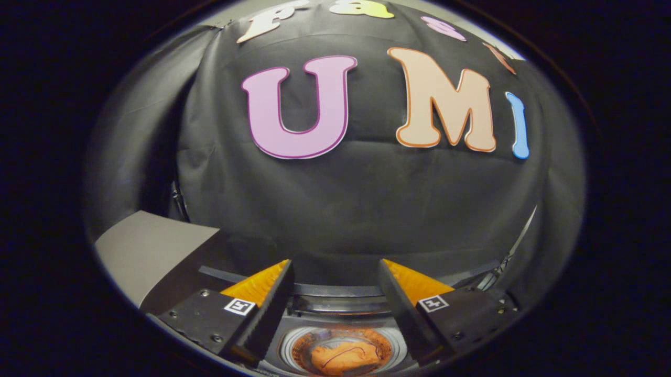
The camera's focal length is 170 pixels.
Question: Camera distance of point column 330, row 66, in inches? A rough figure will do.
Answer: 9 inches

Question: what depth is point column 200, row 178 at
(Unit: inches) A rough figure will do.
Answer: 14 inches

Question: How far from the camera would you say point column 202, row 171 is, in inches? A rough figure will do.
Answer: 13 inches

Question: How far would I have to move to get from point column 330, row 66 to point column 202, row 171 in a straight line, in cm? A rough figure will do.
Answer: 41 centimeters

